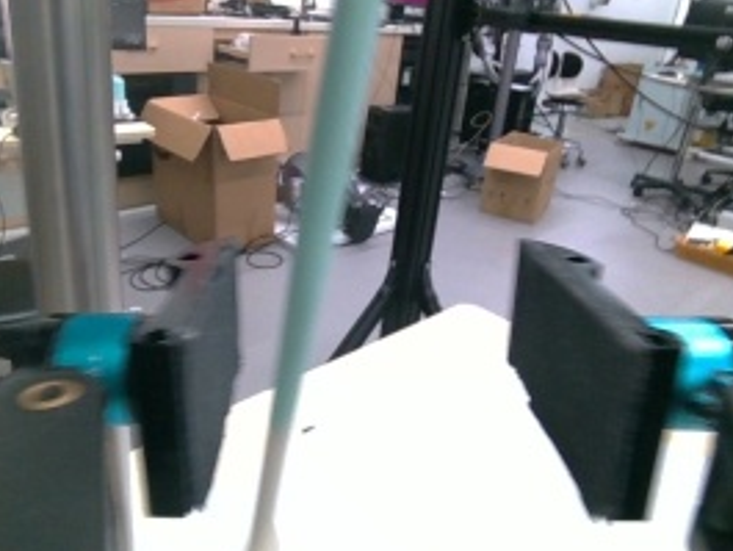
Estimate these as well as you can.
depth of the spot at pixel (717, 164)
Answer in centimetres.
around 356.4 centimetres
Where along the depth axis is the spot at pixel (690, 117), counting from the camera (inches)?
around 135.7 inches
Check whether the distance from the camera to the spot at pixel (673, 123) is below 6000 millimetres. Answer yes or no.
yes
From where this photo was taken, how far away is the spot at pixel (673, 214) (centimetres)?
around 326.8 centimetres
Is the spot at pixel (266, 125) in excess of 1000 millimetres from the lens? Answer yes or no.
yes
